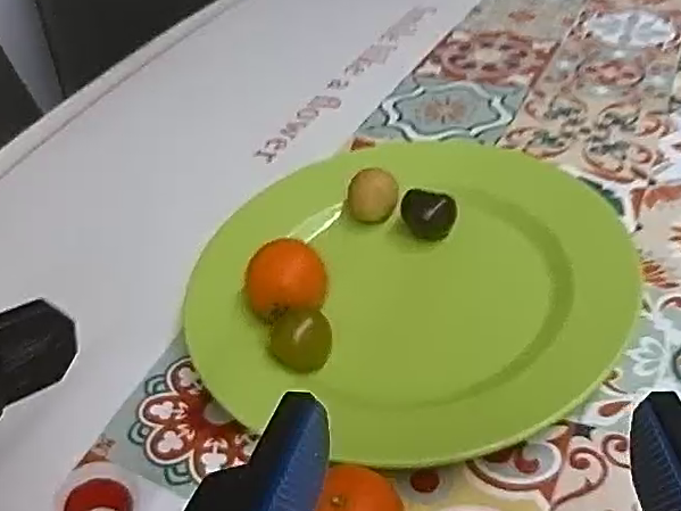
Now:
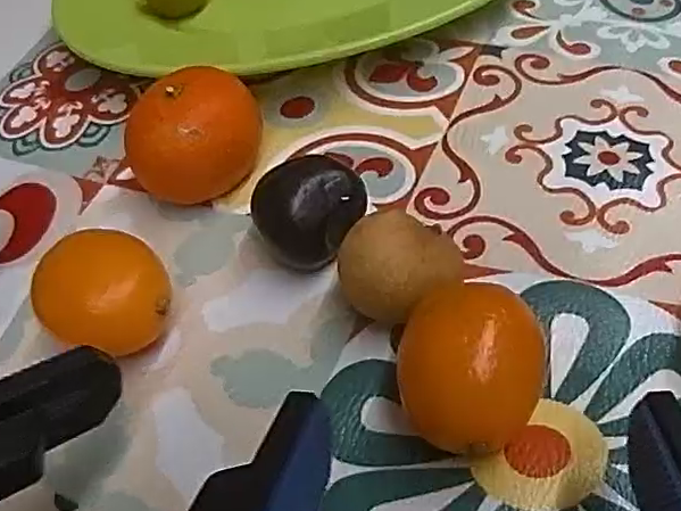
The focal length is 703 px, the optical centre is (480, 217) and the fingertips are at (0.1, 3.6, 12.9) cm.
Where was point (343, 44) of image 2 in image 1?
[468, 451]
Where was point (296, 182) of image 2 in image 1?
out of view
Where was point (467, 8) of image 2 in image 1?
[568, 409]
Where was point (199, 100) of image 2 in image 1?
out of view
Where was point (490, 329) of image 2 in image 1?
out of view
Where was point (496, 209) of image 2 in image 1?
out of view
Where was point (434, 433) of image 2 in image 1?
out of view
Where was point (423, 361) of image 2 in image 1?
out of view
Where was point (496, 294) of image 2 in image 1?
out of view
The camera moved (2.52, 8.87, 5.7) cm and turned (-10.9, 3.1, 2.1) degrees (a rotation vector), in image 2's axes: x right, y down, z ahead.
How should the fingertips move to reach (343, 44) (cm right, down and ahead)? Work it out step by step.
Match in image 1: (468, 451)
Lens distortion: small
With the camera's turn undone = (468, 451) rotated by (10.9, -3.1, -2.1) degrees = (437, 311)
Shift in y = 311 - 44 = 267 px
Pixels from centre = 311 - 217 = 94 px
Depth = (focal length * move down - pixels from centre * move ahead) / shift = (703 * 8.87 - 94 * 5.7) / 267 = (6235.61 - 535.8) / 267 = 5699.81 / 267 = 21.3 cm
Right of the camera ~ -4.3 cm
Down from the camera ~ -5.4 cm
From the fingertips = (right, down, depth) - fingertips = (-4.3, -5.4, 21.3) - (0.1, 3.6, 12.9) = (-4.4, -9.0, 8.4) cm
Between the fingers? no
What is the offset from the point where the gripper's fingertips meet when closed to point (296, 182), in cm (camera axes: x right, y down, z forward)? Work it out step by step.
Match in image 1: out of view, so can't triangulate
Estimated depth ~ 16.7 cm
Right of the camera = (x - centre x) * depth / focal length = (296 - 480) * 16.7 / 703 = -4.4 cm
Down from the camera = (y - centre y) * depth / focal length = (182 - 217) * 16.7 / 703 = -0.8 cm
From the fingertips = (right, down, depth) - fingertips = (-4.4, -0.8, 16.7) - (0.1, 3.6, 12.9) = (-4.5, -4.4, 3.8) cm
Between the fingers? no
